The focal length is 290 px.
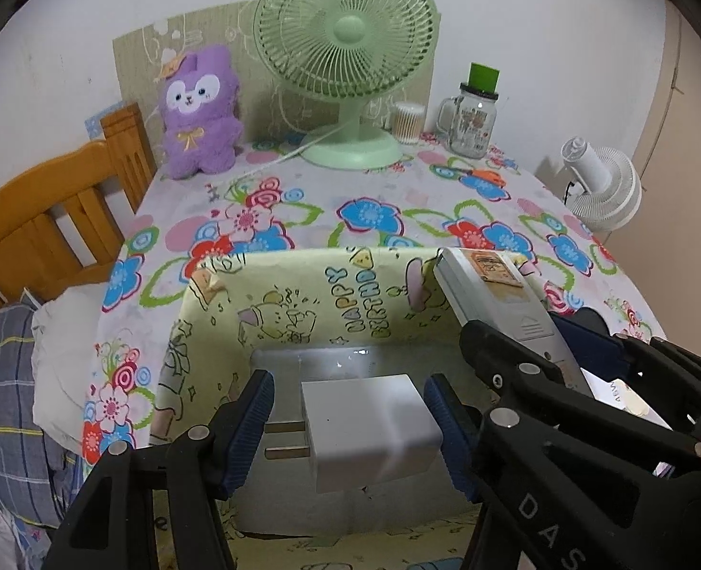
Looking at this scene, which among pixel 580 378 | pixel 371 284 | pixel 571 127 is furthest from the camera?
pixel 571 127

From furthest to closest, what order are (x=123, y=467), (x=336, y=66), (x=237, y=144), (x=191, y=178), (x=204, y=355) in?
(x=237, y=144) → (x=191, y=178) → (x=336, y=66) → (x=204, y=355) → (x=123, y=467)

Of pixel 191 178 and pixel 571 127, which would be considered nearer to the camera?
pixel 191 178

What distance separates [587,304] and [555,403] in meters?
0.312

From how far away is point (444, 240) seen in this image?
0.316 m

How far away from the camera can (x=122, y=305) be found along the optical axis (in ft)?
0.776

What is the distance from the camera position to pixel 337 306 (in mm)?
172

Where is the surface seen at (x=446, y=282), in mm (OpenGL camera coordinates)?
(47, 2, -140)

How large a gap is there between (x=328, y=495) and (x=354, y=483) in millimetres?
83

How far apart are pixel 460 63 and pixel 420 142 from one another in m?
0.221

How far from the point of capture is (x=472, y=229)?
336 mm

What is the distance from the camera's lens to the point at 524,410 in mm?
66

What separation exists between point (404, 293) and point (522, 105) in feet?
2.407

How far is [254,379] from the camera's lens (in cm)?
10.2

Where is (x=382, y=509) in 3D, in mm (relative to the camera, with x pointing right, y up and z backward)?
(20, -136, -140)

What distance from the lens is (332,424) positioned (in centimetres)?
8.8

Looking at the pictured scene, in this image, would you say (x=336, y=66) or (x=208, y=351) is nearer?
(x=208, y=351)

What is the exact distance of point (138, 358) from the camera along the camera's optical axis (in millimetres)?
201

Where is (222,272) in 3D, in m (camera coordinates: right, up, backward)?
(-0.068, 0.007, -0.145)

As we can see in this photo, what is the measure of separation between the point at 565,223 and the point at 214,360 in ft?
1.655

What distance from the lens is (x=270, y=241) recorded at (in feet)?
0.991

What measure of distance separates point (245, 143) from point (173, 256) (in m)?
0.311

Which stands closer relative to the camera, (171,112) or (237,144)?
(171,112)
